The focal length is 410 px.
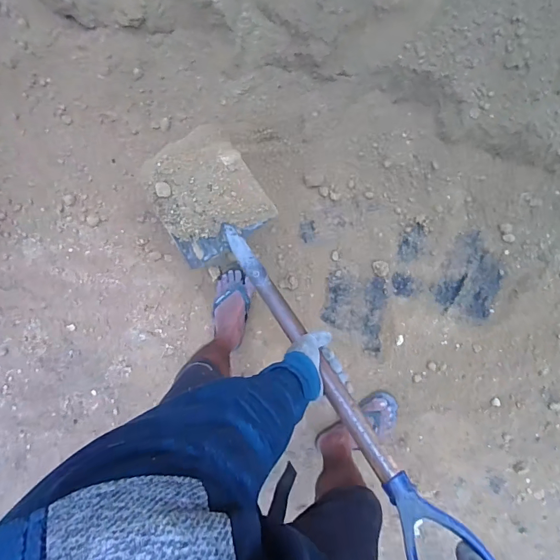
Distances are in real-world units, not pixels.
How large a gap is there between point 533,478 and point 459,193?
2.669 ft

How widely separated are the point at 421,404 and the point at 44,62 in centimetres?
143.2

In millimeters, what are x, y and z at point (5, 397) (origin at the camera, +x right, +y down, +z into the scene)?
(-817, 345, 1191)

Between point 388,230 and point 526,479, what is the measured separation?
0.785 metres

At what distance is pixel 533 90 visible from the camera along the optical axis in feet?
2.900

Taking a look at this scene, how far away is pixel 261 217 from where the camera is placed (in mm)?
875

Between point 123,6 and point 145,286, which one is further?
point 145,286

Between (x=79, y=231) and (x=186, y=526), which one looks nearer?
(x=186, y=526)

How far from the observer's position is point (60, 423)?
1.207 metres

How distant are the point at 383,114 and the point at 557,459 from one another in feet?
3.433

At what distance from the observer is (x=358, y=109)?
1022 mm

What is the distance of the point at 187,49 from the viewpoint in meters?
0.984

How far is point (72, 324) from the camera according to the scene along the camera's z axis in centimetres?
119.8

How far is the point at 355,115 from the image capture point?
1.030 meters

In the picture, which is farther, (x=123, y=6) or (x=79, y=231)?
(x=79, y=231)

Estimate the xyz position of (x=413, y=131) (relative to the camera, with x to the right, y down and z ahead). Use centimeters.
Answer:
(33.6, -37.9, 101.8)

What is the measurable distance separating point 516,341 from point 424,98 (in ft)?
2.295

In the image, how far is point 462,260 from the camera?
1.146 meters

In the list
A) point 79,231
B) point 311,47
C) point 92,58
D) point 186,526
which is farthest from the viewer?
point 79,231

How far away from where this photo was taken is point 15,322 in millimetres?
1193

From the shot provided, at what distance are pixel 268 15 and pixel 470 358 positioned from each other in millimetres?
1025

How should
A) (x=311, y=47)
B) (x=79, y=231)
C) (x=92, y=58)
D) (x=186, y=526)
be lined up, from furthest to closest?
(x=79, y=231) → (x=92, y=58) → (x=311, y=47) → (x=186, y=526)

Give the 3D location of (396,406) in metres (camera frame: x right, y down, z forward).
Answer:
(0.325, 0.351, 1.186)
